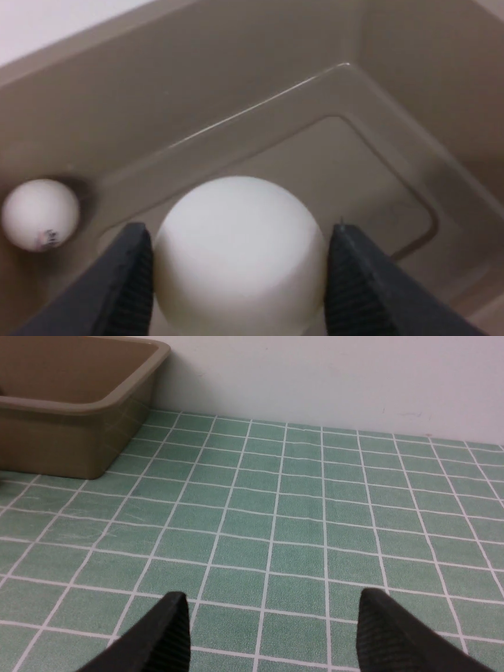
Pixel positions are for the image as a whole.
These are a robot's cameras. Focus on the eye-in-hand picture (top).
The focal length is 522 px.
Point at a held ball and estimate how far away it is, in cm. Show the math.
Location: (240, 255)
Edge pixels: (155, 255), (326, 255)
Span in the image = 326 − 155 = 171 px
Physical span ≈ 3.7 cm
Depth = focal length × physical span ÷ span in the image = 522 × 3.7 ÷ 171 = 11.3 cm
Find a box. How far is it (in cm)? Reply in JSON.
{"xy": [135, 42], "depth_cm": 29.5}
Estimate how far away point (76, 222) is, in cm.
32.1
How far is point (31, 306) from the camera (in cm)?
29.7
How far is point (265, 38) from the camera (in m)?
0.336
